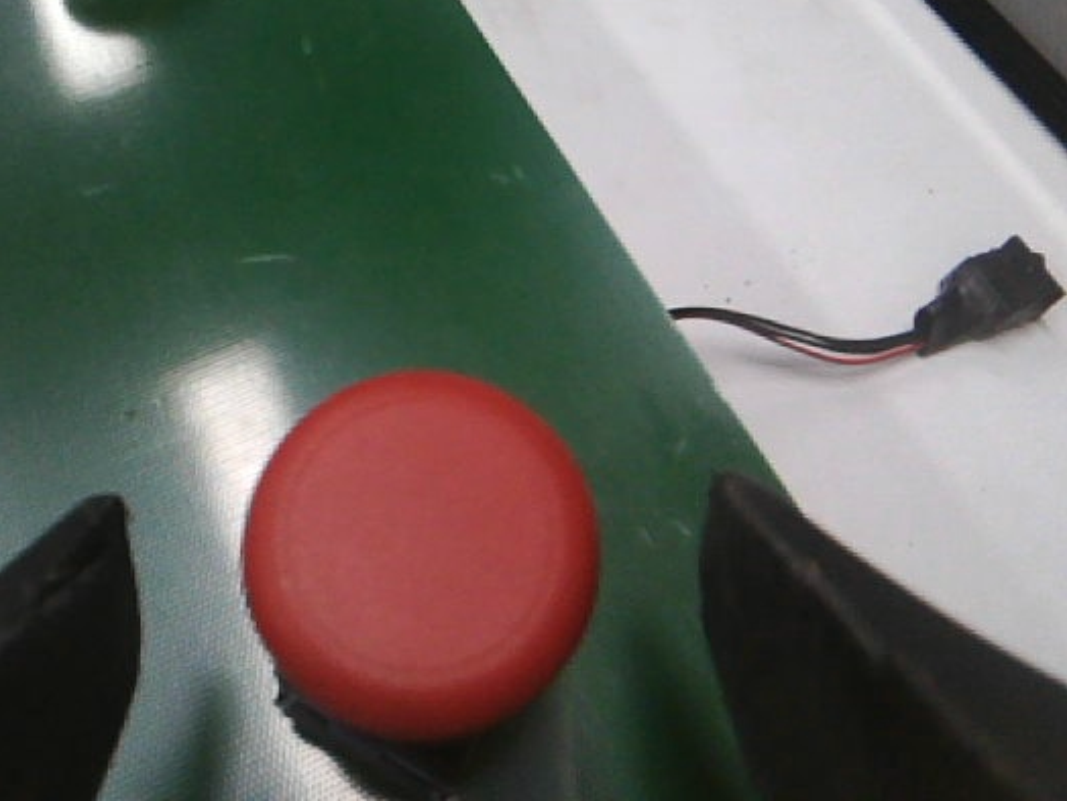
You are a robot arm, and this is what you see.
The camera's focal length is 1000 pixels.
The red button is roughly 4.0 centimetres across.
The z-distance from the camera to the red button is 11.2 centimetres.
